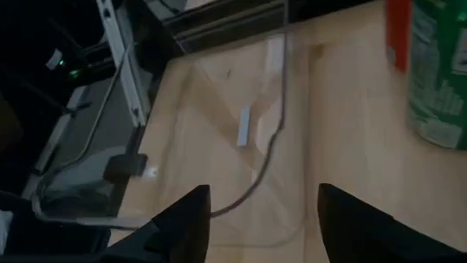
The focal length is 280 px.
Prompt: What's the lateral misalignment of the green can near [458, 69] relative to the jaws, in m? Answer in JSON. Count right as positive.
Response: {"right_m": 0.097}

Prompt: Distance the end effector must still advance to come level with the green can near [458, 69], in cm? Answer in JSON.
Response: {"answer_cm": 4.1}

